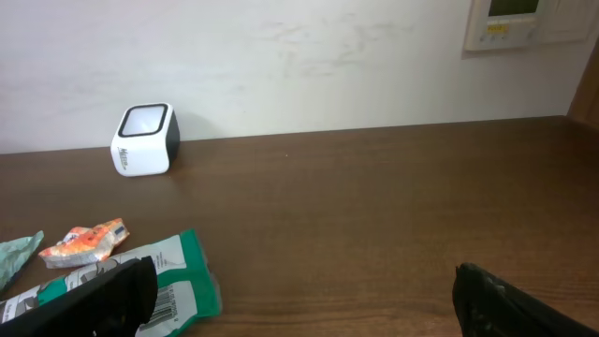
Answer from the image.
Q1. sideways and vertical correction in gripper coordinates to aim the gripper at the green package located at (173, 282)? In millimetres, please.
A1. Move the gripper 119 millimetres left and 149 millimetres down.

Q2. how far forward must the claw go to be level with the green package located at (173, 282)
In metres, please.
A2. 0.145 metres.

